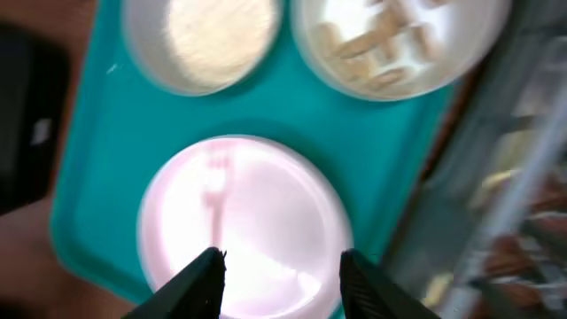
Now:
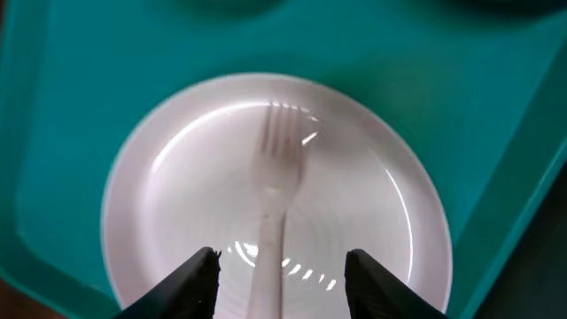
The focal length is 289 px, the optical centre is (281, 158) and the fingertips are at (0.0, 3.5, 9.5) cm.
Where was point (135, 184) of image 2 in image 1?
[156, 204]
